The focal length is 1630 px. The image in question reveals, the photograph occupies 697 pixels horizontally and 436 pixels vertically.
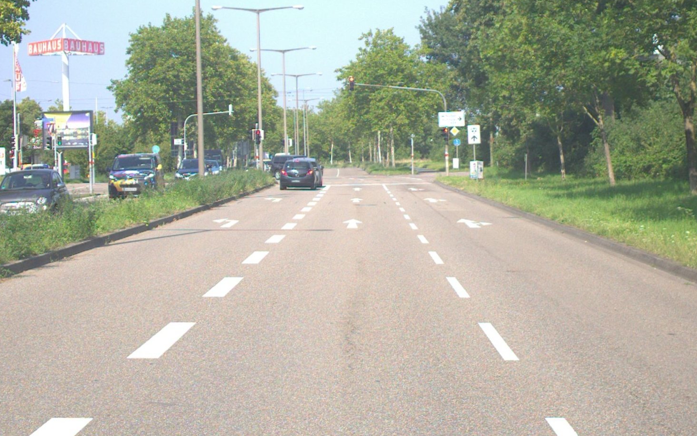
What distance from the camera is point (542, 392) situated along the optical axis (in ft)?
37.1

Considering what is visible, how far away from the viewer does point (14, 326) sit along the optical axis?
50.5 ft

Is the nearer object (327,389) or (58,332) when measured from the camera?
(327,389)

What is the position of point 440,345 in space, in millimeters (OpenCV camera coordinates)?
(808, 1112, 14288)

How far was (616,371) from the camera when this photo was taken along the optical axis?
12526 mm

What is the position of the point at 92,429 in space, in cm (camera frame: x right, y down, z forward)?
(-151, 124, 960)

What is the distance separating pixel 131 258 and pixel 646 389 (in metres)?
15.4

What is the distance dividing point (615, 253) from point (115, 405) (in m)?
18.1

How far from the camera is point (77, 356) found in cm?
1331

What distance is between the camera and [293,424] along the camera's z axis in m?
9.83

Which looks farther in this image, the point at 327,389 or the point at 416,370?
the point at 416,370

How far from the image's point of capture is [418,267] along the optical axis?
24.2m

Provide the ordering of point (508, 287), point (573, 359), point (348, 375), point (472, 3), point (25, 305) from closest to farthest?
point (348, 375)
point (573, 359)
point (25, 305)
point (508, 287)
point (472, 3)

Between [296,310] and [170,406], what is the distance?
699cm

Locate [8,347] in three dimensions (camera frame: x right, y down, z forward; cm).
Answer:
(-291, 110, 1393)

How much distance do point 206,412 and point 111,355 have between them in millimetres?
3240

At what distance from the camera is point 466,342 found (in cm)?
1448

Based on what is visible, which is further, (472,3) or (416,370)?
(472,3)

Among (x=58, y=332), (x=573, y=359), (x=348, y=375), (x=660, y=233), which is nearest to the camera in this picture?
(x=348, y=375)

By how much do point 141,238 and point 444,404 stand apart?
21.6 meters

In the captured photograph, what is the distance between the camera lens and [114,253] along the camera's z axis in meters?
27.1

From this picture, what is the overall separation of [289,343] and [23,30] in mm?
38783

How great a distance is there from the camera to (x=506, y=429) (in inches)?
388
